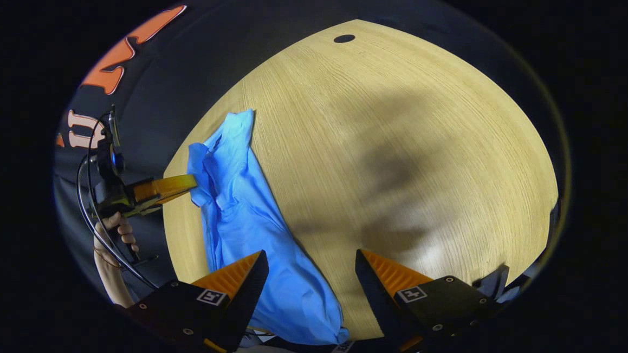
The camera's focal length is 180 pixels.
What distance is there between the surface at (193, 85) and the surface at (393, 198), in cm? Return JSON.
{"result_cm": 57.7}

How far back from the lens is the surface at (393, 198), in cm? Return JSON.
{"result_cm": 16.8}

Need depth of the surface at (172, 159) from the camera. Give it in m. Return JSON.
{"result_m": 0.573}

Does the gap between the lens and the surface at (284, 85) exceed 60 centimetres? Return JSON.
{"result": false}

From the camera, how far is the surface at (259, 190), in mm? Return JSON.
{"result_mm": 247}

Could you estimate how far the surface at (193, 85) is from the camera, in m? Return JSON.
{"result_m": 0.348}

